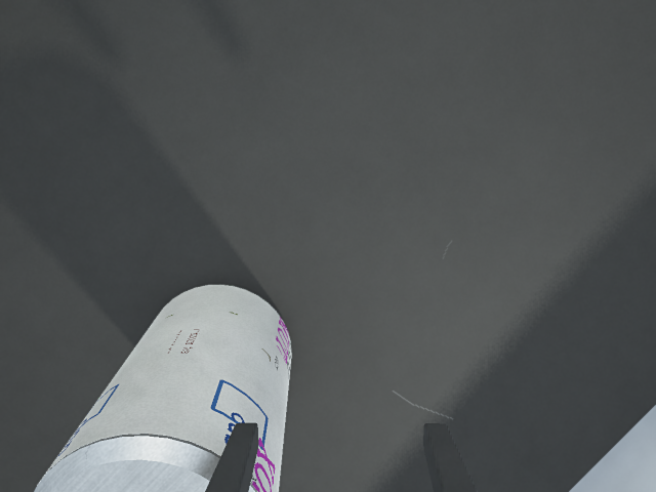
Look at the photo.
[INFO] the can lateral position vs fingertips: 44 millimetres left
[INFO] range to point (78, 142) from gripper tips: 171 millimetres
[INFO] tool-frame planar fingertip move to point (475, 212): 60 millimetres right, 33 millimetres up
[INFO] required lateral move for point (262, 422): left
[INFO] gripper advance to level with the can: 16 millimetres
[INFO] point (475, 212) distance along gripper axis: 119 millimetres
